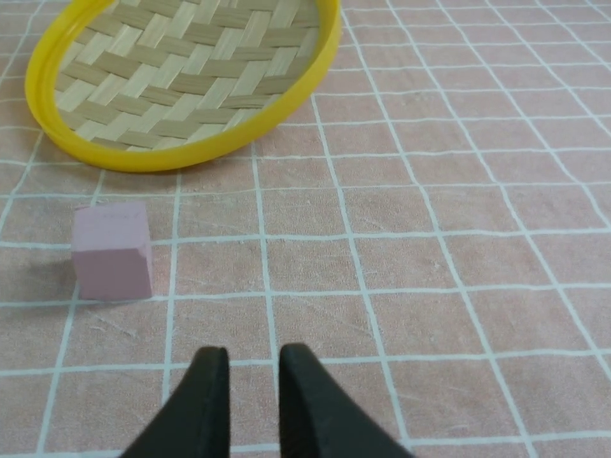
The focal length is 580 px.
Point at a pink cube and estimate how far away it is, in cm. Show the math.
Position in the image: (110, 231)
Opposite edges: (108, 204), (115, 300)
Size in the image = sqrt((115 - 108)^2 + (300 - 204)^2) = 96 px
Real size ≈ 4.7 cm
Distance from the camera = focal length * real size / size in the image = 580 * 4.7 / 96 = 28.4 cm
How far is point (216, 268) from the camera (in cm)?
30.0
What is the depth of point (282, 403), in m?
0.11
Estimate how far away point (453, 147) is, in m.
0.38
